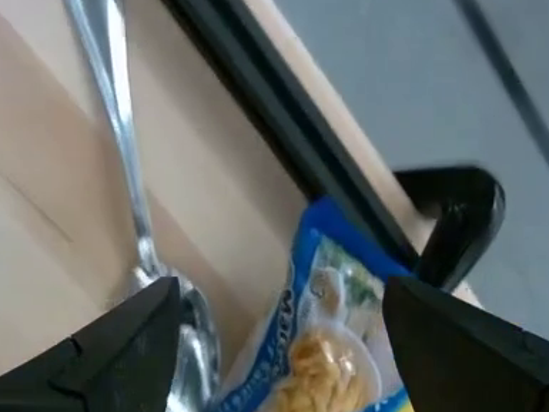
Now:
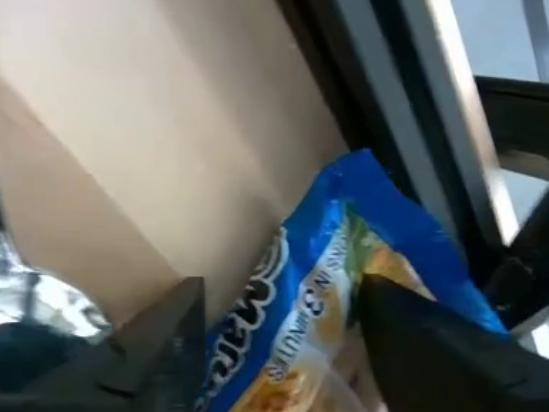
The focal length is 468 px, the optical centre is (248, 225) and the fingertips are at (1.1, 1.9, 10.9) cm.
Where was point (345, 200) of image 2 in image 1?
[320, 228]
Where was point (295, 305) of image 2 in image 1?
[304, 295]
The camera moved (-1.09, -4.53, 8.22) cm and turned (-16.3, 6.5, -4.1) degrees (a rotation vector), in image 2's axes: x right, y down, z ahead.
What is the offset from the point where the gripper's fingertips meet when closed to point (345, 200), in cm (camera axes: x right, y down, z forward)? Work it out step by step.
Same point in image 1: (320, 228)
Lens distortion: small
Without the rotation = (320, 228) rotated by (16.3, -6.5, 4.1) degrees = (272, 96)
Disparity in y = 96 - 200 = -104 px
Pixels from centre = 96 - 225 = -129 px
Depth = (focal length · move down - pixels from centre · move ahead) / disparity = (468 · (-4.53) - (-129) · 8.22) / (-104) = (-2120.04 - (-1060.38)) / (-104) = -1059.66 / (-104) = 10.2 cm
Right of the camera = (x - centre x) · depth / focal length = (345 - 248) · 10.2 / 468 = 2.1 cm
Down from the camera = (y - centre y) · depth / focal length = (200 - 225) · 10.2 / 468 = -0.5 cm
From the fingertips = (right, down, depth) - fingertips = (2.1, -0.5, 10.2) - (1.1, 1.9, 10.9) = (1.0, -2.4, -0.7) cm
If I closed now, would that point be between the fingertips? no
